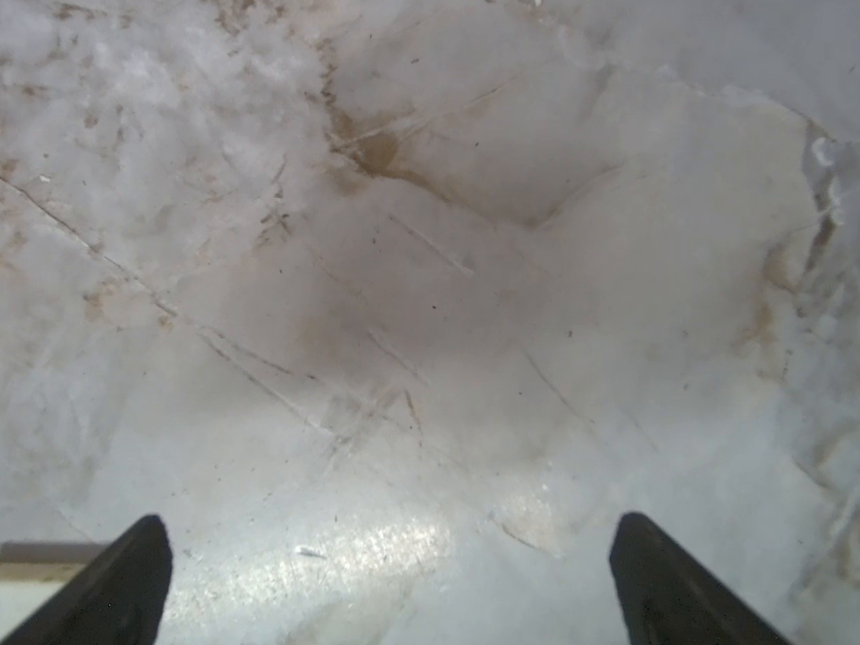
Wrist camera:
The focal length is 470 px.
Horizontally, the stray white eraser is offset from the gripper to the left.
